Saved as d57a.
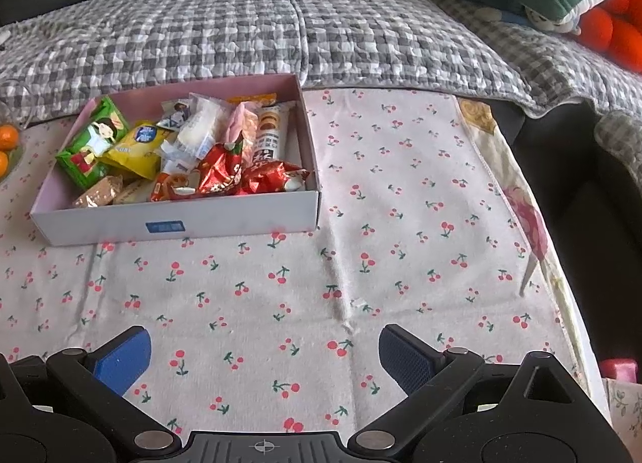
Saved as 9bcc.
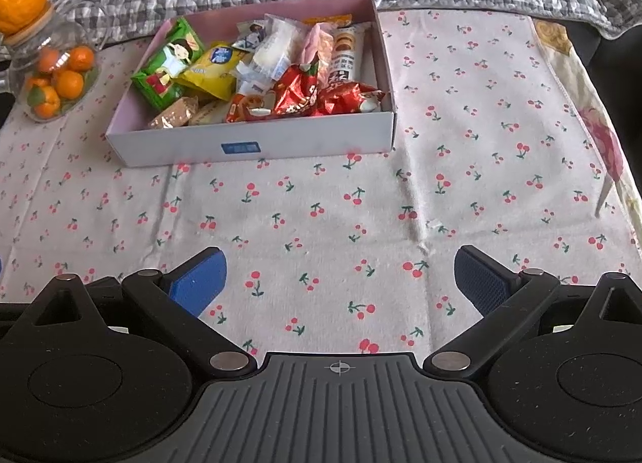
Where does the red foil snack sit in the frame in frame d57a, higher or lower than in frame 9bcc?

lower

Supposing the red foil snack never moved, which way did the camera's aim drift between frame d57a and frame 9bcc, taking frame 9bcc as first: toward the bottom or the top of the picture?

the top

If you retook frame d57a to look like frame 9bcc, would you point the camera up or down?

down

